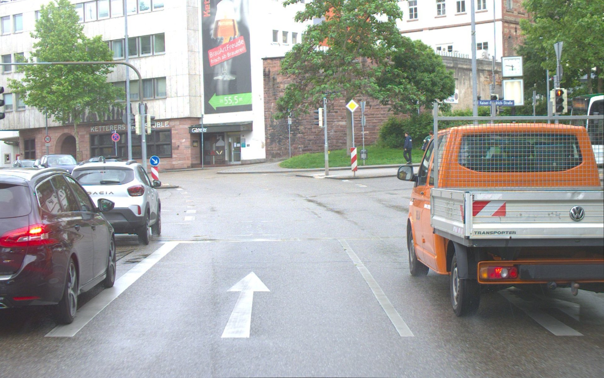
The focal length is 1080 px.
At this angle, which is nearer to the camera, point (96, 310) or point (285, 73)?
point (96, 310)

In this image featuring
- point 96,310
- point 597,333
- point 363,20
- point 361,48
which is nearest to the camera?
point 597,333

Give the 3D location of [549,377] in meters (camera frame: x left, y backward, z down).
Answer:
(-1.94, -8.38, 1.48)

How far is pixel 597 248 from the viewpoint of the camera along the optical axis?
9066mm

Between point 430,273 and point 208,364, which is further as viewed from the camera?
point 430,273

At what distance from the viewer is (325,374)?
801 centimetres

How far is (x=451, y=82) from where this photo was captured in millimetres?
63945

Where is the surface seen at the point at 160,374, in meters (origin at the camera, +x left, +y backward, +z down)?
(1.04, -8.00, 1.39)

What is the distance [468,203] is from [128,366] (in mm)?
3209

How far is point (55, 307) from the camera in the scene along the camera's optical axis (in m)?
9.03

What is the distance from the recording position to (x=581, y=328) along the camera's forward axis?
1005 cm

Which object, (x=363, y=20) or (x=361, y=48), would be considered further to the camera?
(x=361, y=48)

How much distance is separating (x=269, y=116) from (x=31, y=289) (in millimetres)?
69070

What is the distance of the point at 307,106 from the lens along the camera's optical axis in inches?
2412

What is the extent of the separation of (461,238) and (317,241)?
9177 mm

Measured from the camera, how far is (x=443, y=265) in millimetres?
11753

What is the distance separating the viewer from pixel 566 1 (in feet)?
153

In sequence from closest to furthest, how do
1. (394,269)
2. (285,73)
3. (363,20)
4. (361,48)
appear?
(394,269), (363,20), (361,48), (285,73)

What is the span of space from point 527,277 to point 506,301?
54 cm

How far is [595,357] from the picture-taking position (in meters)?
8.77

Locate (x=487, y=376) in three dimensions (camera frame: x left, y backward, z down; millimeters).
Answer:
(-1402, -8049, 1415)

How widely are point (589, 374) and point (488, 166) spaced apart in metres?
3.32

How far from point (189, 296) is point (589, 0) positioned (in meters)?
36.2
